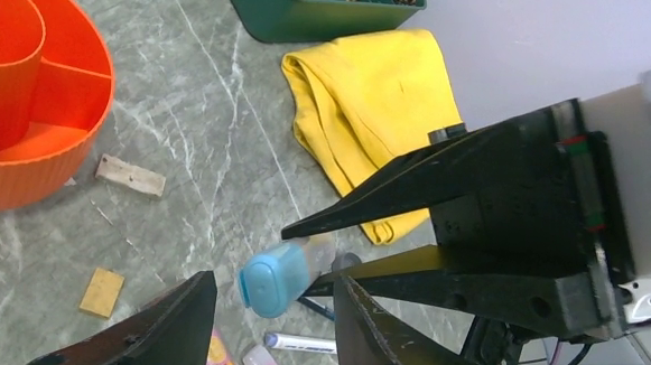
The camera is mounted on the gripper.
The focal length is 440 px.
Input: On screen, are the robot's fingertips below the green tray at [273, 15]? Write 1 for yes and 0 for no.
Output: 1
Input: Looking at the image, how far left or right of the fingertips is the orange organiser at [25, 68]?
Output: 141 mm to the left
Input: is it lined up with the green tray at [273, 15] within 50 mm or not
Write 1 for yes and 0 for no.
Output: 0
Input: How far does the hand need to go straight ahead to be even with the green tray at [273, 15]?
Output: 414 mm
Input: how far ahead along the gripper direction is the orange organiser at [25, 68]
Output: 136 mm
